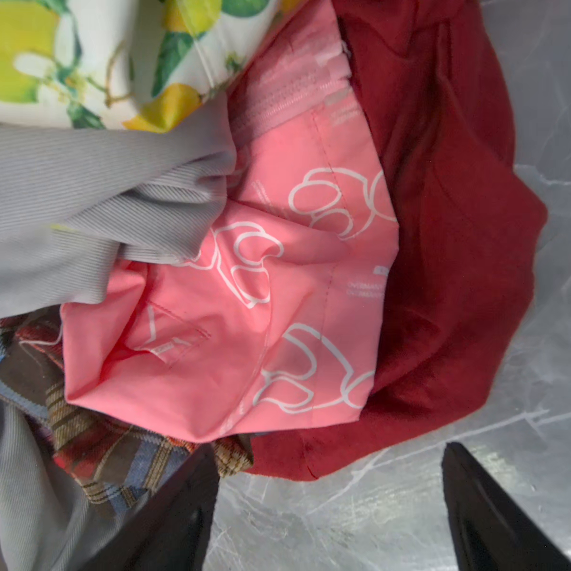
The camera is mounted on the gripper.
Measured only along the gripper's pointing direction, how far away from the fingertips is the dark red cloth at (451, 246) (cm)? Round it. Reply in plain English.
Measured along the approach axis, the fingertips are short of the dark red cloth at (451, 246) by 5 centimetres.
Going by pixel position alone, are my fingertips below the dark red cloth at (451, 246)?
Yes.
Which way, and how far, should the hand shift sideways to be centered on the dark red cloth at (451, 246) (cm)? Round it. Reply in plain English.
The horizontal offset in the image from the tool tip to the dark red cloth at (451, 246) is 5 centimetres right.
